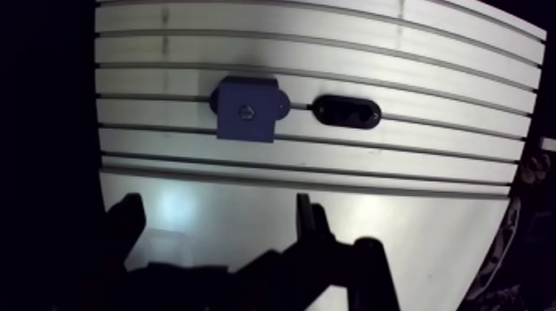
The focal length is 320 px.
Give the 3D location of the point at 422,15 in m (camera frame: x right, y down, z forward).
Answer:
(0.225, -0.227, 0.408)

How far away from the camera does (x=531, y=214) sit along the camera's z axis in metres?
1.72

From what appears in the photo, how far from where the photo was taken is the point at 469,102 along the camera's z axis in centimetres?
46.5

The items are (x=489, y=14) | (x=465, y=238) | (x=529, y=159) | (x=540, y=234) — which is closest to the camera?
(x=489, y=14)

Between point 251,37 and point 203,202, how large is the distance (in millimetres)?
270

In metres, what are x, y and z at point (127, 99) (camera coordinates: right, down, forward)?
(-0.231, -0.102, 0.454)

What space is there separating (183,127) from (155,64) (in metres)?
0.11

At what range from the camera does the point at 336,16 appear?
41.4 centimetres

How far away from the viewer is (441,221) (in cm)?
53.6

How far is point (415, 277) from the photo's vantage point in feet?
1.94

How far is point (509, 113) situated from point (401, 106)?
0.779 ft

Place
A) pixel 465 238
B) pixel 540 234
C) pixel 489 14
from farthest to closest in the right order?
pixel 540 234 → pixel 465 238 → pixel 489 14

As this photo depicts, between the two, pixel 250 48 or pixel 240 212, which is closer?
pixel 250 48

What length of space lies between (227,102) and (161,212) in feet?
0.81

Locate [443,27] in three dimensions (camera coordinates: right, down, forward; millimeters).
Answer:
(266, -215, 414)

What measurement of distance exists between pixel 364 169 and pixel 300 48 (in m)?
0.22

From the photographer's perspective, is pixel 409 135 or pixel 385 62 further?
pixel 409 135

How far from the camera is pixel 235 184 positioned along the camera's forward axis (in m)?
0.50

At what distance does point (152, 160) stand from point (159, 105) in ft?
0.31

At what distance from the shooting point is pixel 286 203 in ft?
1.70

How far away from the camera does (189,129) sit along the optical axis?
482mm

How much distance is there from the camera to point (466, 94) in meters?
0.46
